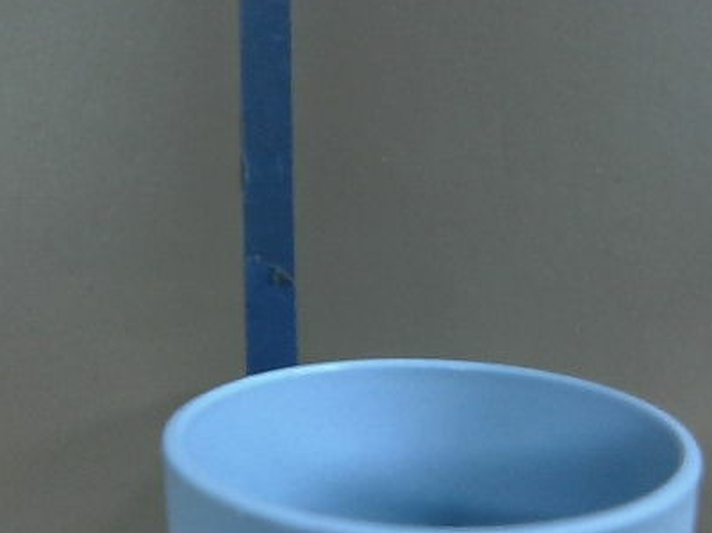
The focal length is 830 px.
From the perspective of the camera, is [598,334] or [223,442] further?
[598,334]

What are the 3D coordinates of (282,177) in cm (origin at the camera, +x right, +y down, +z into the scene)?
(-1.5, -1.8, 16.6)

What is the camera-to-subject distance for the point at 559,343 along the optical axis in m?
0.17

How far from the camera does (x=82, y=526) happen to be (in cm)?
16.4

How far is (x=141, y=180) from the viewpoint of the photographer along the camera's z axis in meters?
0.16

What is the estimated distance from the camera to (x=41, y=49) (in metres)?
0.16

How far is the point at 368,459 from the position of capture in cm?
16.1

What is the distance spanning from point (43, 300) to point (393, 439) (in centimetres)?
7.4

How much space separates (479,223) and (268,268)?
4.4 centimetres

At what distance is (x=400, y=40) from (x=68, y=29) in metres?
0.07

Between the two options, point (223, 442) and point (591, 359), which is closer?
point (223, 442)

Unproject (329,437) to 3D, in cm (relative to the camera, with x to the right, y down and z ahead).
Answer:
(-0.5, 3.3, 16.0)

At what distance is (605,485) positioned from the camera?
6.42 inches

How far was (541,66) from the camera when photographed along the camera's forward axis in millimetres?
171

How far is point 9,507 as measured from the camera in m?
0.16

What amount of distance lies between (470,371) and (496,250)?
2.6 cm

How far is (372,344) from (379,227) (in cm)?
2.4

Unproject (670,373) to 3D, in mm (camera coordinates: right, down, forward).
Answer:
(67, 23, 177)

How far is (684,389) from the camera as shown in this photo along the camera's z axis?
0.582 ft

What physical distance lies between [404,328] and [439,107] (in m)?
0.05
